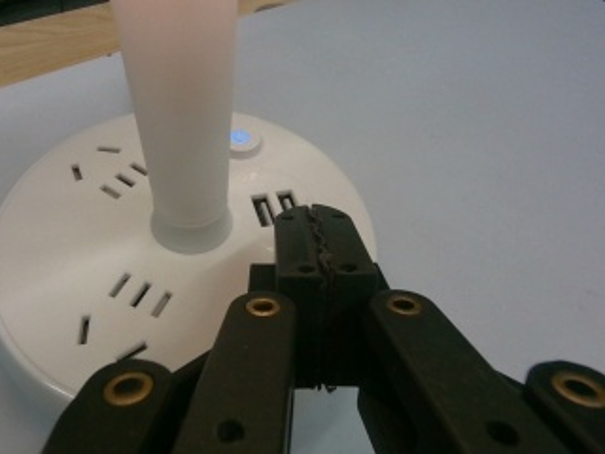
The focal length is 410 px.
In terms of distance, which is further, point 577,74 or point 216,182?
point 577,74

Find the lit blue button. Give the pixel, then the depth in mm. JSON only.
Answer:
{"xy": [242, 139], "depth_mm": 146}

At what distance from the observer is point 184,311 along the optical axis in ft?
0.35

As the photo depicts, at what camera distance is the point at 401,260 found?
166 millimetres

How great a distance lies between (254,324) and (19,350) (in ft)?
0.22

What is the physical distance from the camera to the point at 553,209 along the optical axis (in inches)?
7.83

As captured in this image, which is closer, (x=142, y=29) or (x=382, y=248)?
(x=142, y=29)

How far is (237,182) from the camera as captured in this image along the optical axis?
0.445 feet

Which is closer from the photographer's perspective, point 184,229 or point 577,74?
point 184,229

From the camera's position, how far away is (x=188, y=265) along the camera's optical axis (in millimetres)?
114

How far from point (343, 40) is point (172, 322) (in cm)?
22.7

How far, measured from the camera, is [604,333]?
16.1 centimetres

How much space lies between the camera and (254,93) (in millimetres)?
218

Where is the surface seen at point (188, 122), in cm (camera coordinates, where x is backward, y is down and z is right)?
(-8.3, -2.2, -2.4)

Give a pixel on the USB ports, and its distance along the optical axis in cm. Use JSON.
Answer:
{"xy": [265, 209], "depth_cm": 13.1}

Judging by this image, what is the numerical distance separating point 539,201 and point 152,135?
0.603ft

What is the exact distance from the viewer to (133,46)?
0.231ft

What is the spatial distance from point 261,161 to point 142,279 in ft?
0.19

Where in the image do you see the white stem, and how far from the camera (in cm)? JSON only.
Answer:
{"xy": [182, 114], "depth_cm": 8.1}

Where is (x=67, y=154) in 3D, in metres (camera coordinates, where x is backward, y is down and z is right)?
(-0.132, -0.025, -0.079)
